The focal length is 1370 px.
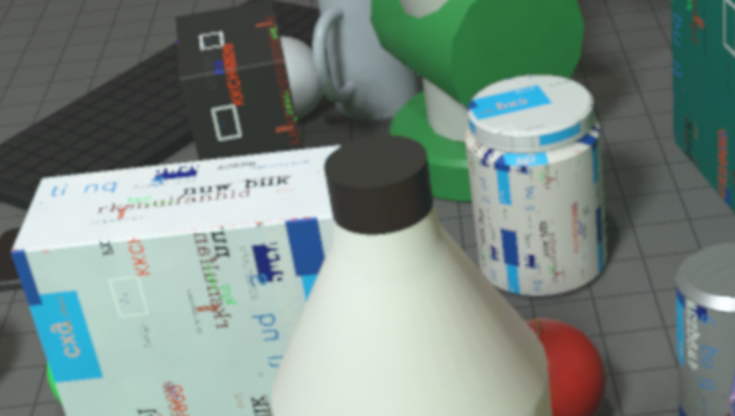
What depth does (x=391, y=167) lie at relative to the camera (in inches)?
15.34

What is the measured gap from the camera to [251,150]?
2.772 feet

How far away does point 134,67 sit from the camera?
1.20m

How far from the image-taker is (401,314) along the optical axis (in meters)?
0.40

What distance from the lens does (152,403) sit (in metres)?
0.58

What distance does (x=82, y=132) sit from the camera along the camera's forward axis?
1101mm

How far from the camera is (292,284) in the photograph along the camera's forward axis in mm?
549
